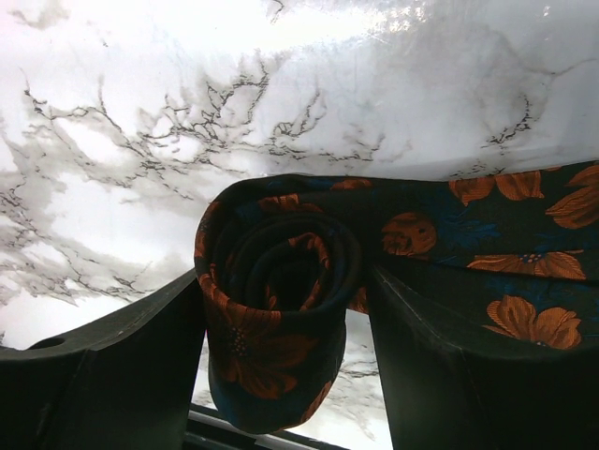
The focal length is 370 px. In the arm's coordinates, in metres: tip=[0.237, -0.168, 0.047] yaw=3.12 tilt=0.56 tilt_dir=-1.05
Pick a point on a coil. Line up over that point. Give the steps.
Coil: at (276, 282)
Spot straight below the gripper: (286, 275)
Gap right in the image: about -0.006 m
Gap up in the image: about -0.007 m
Image right, in the arm's axes = (cos(yaw), sin(yaw)) = (cos(3.12), sin(3.12)) = (-1.000, 0.022)
Image up, in the arm's axes = (-sin(yaw), cos(yaw)) = (-0.022, -1.000)
Move = gap right * image right + gap up * image up = -0.006 * (-1.000, 0.022) + (-0.007) * (-0.022, -1.000) = (0.006, 0.007) m
Target = tip + move = (0.237, -0.168) + (0.006, 0.007) = (0.243, -0.161) m
Length of the move = sqrt(0.006^2 + 0.007^2) = 0.009 m
Lined up before the move (within 0.02 m)? 0.009 < 0.02, so yes
